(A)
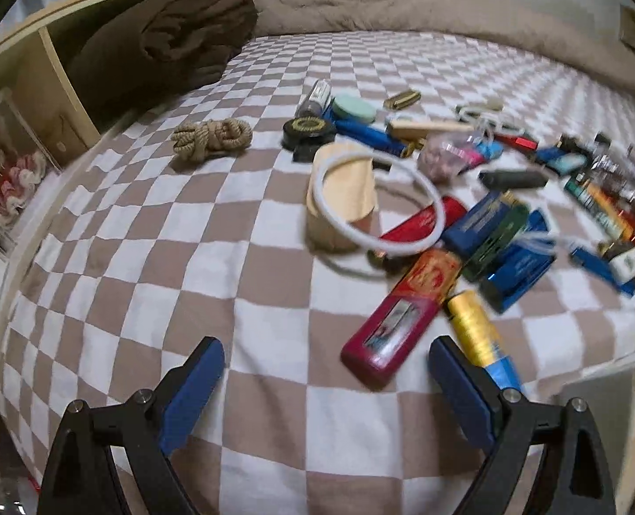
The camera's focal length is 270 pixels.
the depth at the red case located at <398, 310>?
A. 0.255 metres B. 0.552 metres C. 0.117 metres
C. 0.117 metres
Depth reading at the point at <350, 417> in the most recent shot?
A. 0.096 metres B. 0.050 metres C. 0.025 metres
A. 0.096 metres
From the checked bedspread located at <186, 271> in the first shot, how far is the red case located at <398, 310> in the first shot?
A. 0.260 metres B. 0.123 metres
B. 0.123 metres
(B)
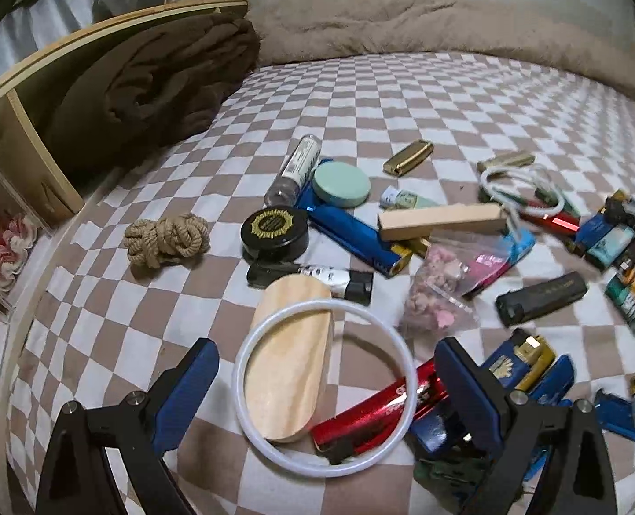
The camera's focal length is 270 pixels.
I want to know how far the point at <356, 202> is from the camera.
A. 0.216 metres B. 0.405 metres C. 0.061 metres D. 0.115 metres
A. 0.216 metres
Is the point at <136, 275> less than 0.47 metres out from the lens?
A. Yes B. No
A. Yes
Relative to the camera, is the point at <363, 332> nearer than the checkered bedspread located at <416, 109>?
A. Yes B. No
A. Yes
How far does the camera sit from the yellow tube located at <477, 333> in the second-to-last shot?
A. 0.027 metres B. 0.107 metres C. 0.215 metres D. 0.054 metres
B. 0.107 metres
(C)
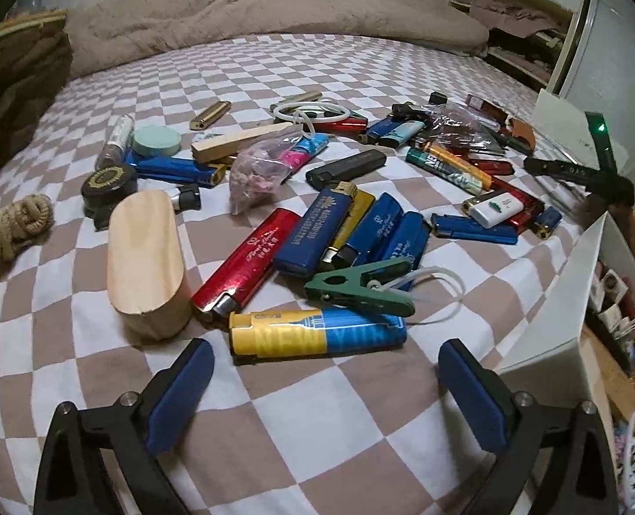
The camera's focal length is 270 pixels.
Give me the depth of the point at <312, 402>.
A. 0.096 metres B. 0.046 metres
A. 0.096 metres
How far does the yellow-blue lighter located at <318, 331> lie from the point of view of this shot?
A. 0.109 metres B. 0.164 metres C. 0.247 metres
A. 0.109 metres
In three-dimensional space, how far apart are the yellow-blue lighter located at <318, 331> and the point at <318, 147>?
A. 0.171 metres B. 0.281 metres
A. 0.171 metres
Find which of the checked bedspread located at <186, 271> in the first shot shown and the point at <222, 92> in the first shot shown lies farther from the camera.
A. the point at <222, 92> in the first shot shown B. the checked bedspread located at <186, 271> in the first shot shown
A. the point at <222, 92> in the first shot shown
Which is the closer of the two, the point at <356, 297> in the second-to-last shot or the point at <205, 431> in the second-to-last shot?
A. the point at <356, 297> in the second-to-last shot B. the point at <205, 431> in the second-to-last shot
B. the point at <205, 431> in the second-to-last shot
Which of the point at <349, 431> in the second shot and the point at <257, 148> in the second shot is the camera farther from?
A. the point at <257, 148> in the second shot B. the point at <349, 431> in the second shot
A. the point at <257, 148> in the second shot
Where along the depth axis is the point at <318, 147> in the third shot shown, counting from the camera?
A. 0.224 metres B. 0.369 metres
A. 0.224 metres
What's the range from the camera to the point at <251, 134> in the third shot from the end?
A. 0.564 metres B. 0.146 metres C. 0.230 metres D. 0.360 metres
C. 0.230 metres
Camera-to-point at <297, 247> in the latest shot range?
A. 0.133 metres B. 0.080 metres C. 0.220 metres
A. 0.133 metres
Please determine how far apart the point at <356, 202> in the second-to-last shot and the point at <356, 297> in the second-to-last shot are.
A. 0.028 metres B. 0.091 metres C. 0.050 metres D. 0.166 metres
B. 0.091 metres
